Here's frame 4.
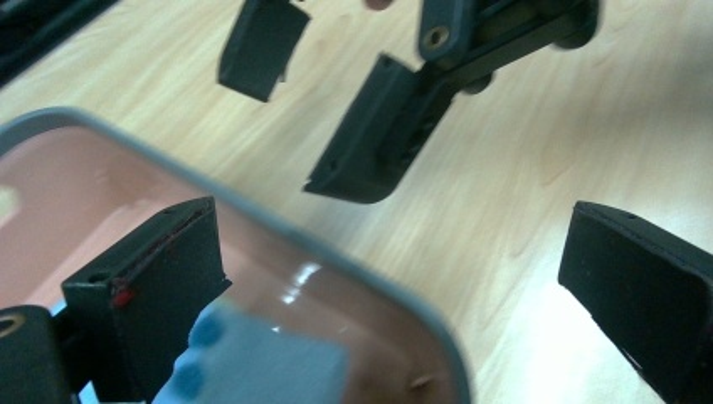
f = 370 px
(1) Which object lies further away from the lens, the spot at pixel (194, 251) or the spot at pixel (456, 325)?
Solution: the spot at pixel (456, 325)
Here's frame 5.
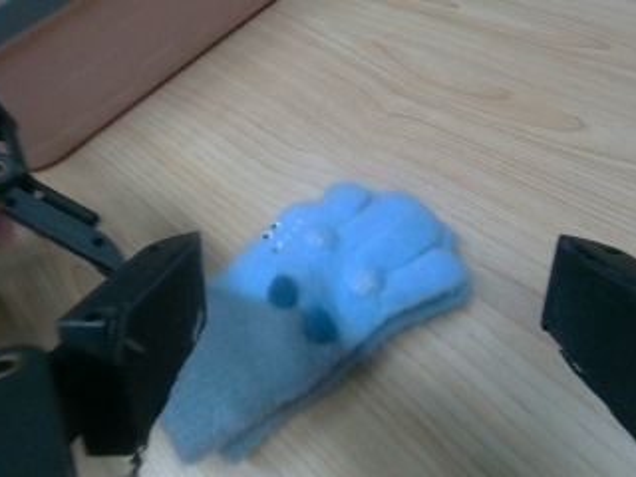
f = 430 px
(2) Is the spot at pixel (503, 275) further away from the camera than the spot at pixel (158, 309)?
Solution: yes
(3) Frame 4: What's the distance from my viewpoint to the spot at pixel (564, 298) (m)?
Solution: approximately 0.210 m
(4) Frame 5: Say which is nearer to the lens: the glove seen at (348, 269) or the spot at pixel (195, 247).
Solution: the spot at pixel (195, 247)
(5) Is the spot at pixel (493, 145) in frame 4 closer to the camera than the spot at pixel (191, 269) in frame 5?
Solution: no
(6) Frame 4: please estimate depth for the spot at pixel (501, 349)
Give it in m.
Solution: approximately 0.200 m
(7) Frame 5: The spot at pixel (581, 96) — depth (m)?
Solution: approximately 0.223 m
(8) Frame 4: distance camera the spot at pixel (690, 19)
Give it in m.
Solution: approximately 0.308 m
